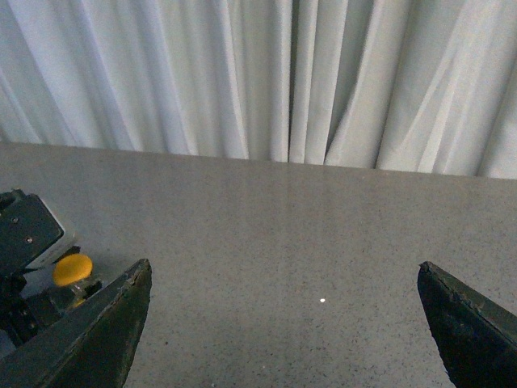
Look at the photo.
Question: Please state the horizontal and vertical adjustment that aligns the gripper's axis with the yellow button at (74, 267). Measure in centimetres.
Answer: 19.9 cm left and 15.7 cm down.

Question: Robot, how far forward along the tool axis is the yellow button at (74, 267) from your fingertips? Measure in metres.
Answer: 0.173 m.

